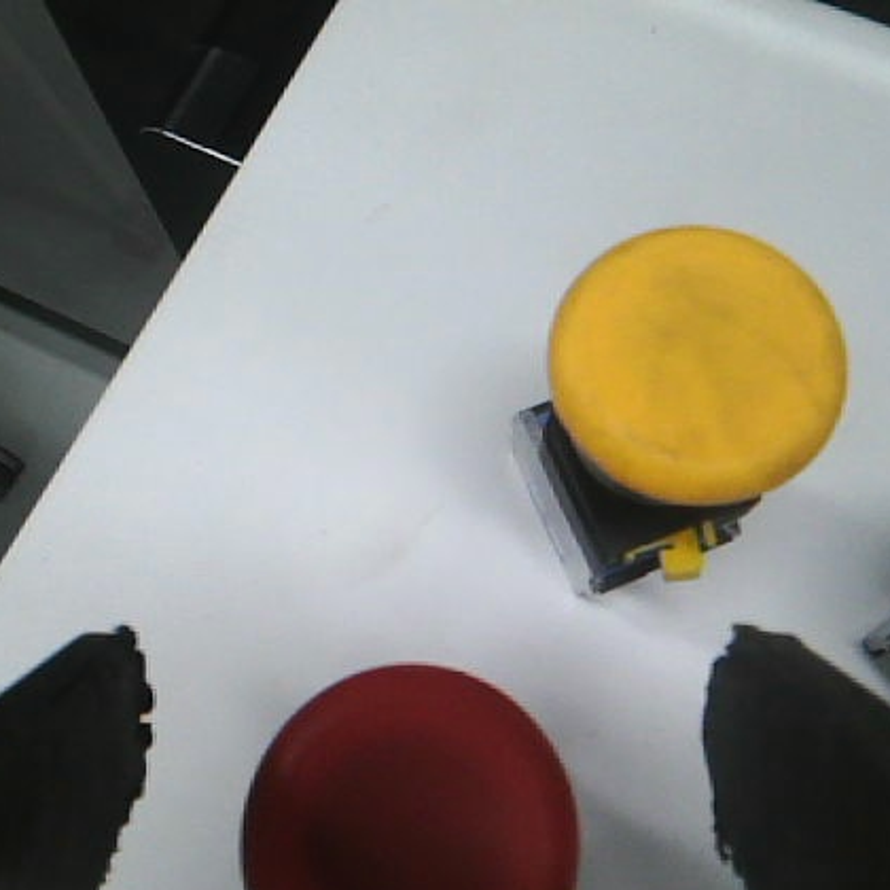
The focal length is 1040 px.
Operator: How about the yellow button at <698, 359>, does it exceed 50 millimeters across? Yes or no?
Robot: No.
Operator: Estimate the distance between the camera and the yellow clip at <679, 560>. I need it in mm.
Robot: 165
Operator: distance from camera to the yellow button at <698, 359> (mm)?
Robot: 133
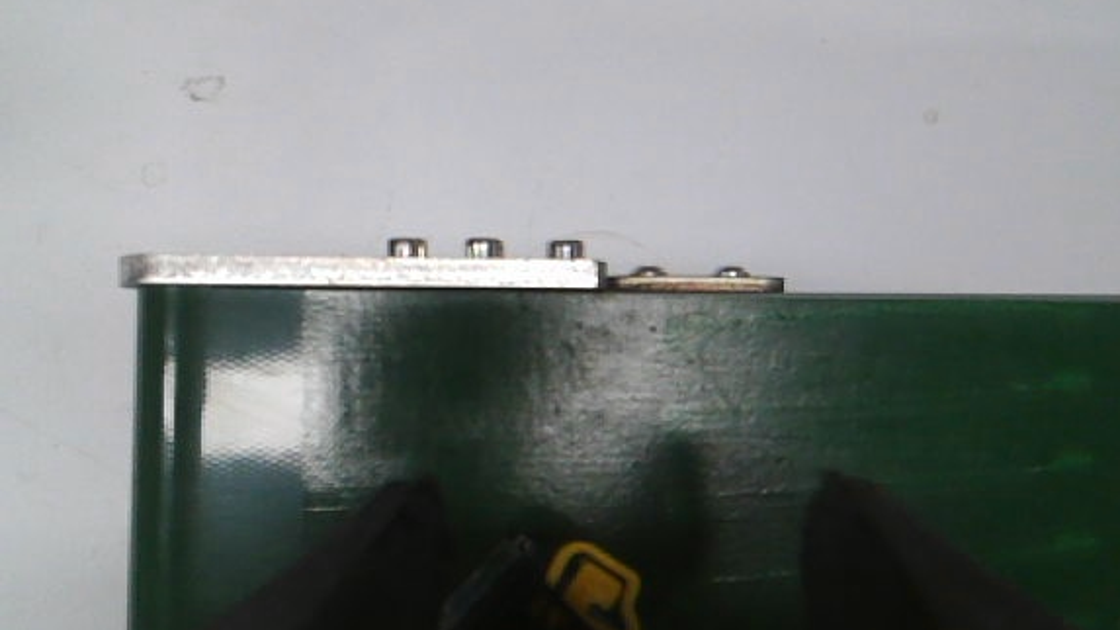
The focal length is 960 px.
Operator: Estimate the distance between the camera and the yellow clip. I need it in mm.
Robot: 164
